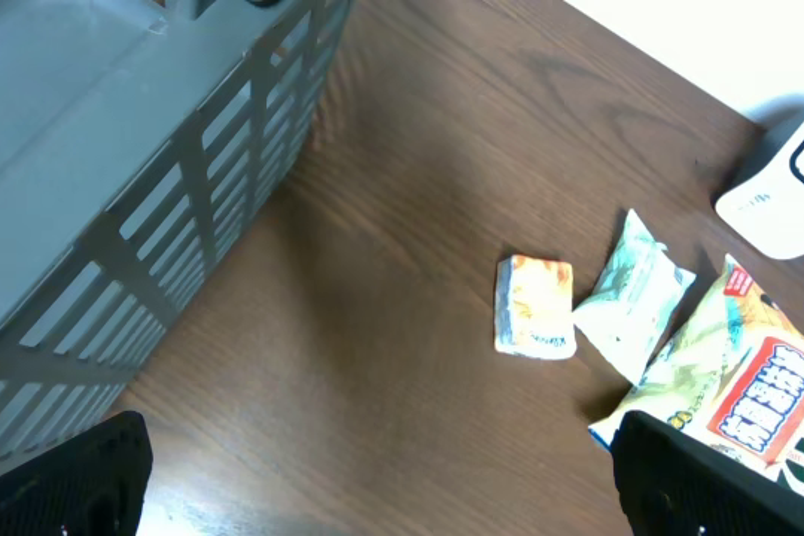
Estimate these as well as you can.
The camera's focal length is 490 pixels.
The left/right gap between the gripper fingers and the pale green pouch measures 19.0 centimetres right.
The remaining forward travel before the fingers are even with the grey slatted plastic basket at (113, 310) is 6.7 centimetres.
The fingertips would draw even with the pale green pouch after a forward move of 24.8 centimetres.
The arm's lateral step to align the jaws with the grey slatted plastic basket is 8.7 centimetres left.
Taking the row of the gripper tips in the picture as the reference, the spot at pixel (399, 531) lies below it.
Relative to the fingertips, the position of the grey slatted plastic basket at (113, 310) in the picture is higher.
